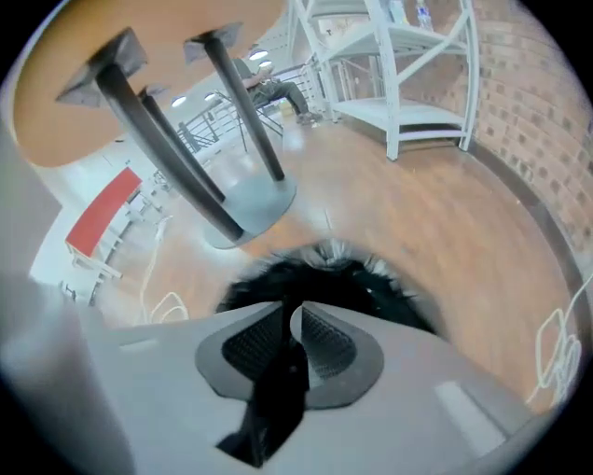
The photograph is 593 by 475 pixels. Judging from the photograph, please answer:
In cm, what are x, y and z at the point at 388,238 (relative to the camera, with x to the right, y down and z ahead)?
(26.4, 0.3, 36.4)

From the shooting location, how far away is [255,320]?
76 mm

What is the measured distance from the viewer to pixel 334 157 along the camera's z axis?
70.8 centimetres

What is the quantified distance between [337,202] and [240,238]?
0.41 metres

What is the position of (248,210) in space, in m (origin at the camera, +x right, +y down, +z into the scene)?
(-0.226, -0.127, 0.635)

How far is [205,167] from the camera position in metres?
1.66

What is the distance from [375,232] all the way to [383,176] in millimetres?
297

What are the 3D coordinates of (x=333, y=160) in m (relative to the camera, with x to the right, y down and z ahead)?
(0.198, -0.409, 0.686)

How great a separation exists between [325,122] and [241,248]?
4.986 feet

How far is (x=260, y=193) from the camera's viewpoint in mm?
692

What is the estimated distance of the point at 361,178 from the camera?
54.1 centimetres

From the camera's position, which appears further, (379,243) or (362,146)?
(362,146)

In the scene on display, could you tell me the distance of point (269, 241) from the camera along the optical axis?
491mm

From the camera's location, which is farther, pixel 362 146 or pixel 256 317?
pixel 362 146

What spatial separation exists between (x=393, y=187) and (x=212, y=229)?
0.83 metres

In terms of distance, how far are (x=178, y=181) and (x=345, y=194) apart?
0.56m

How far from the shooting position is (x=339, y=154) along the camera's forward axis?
0.71 meters

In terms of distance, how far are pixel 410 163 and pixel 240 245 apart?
837 mm

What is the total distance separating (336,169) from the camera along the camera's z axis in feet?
2.07

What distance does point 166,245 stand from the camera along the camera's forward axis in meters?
0.72

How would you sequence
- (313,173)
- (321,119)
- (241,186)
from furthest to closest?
(321,119), (241,186), (313,173)

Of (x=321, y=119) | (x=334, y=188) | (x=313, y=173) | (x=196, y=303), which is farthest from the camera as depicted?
(x=321, y=119)

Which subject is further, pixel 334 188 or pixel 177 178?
pixel 334 188
